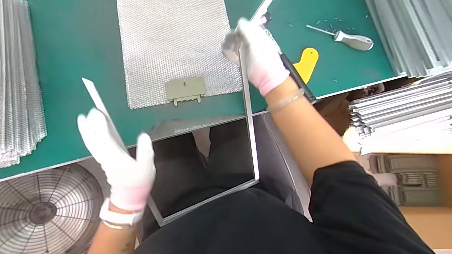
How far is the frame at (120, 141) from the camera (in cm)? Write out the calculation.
Edges: (90, 95), (246, 66)
Real span across the line of sight ≈ 34.4 cm
Span in pixels = √((246 - 90)² + (95 - 66)²) = 159 px
Focal length ≈ 200 px
Distance from the camera = focal length · real span / span in pixels = 200 · 34.4 / 159 = 43.3 cm
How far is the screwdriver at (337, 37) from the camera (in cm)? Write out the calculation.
Edges: (306, 26), (373, 42)
Real span across the line of sight ≈ 16.6 cm
Span in pixels = √((373 - 306)² + (42 - 26)²) = 69 px
Distance from the camera = focal length · real span / span in pixels = 200 · 16.6 / 69 = 48.1 cm
